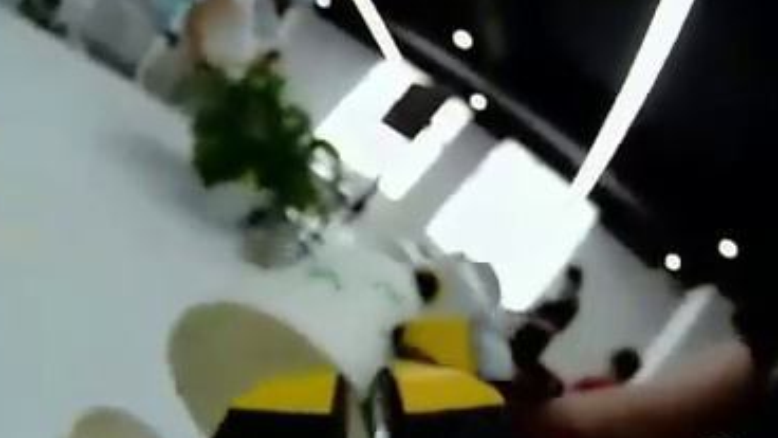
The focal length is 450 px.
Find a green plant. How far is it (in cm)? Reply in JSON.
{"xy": [254, 138], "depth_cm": 80.0}
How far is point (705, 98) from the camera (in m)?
2.483
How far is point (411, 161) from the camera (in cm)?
583.9
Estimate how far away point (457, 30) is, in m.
4.429
